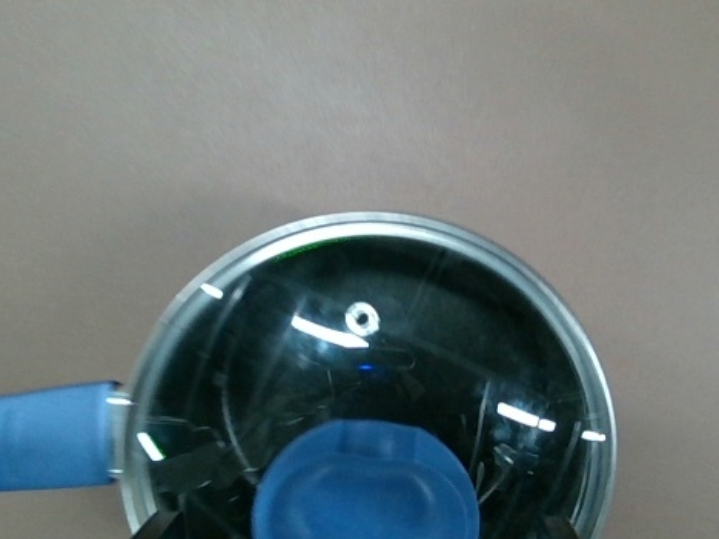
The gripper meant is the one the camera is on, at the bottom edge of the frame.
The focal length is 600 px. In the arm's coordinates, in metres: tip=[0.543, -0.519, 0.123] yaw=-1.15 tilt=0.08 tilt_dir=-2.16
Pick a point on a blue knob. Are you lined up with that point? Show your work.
Blue knob: pixel (367, 518)
Going straight down, the gripper lands at: (363, 526)
Error right in the image ~ 0.001 m
Error up in the image ~ 0.003 m
Image right, in the arm's axes = (cos(yaw), sin(yaw)) = (cos(-1.15), sin(-1.15)) = (0.408, -0.913)
Image up, in the arm's axes = (-sin(yaw), cos(yaw)) = (0.913, 0.408)
Move = error right * image right + error up * image up = 0.001 * (0.408, -0.913) + 0.003 * (0.913, 0.408) = (0.003, 0.000) m
Target = tip + move = (0.543, -0.519) + (0.003, 0.000) = (0.546, -0.519) m
Length of the move = sqrt(0.003**2 + 0.000**2) = 0.003 m
Lined up (within 0.02 m)? 0.003 < 0.02, so yes
